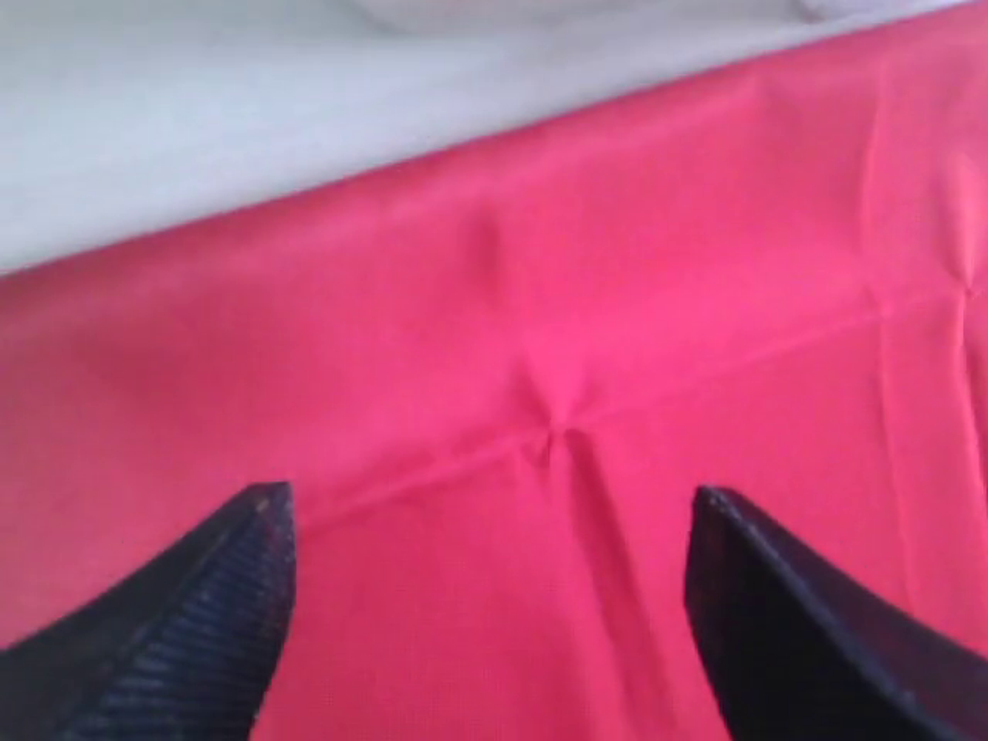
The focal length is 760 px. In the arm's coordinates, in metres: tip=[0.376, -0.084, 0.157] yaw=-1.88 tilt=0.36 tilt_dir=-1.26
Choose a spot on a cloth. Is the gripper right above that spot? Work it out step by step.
Cloth: at (525, 309)
Going straight down, the gripper lands at: (357, 354)
Error right in the image ≈ 0.067 m
Error up in the image ≈ 0.015 m
Image right, in the arm's axes = (cos(yaw), sin(yaw)) = (cos(-1.88), sin(-1.88)) = (-0.304, -0.953)
Image up, in the arm's axes = (-sin(yaw), cos(yaw)) = (0.953, -0.304)
Move = error right × image right + error up × image up = 0.067 × (-0.304, -0.953) + 0.015 × (0.953, -0.304) = (-0.006, -0.068) m
Goal = tip + move = (0.376, -0.084) + (-0.006, -0.068) = (0.370, -0.152) m
Distance to move = √((-0.006)² + (-0.068)²) = 0.068 m
Lined up (within 0.02 m)? 0.068 ≥ 0.02, so no
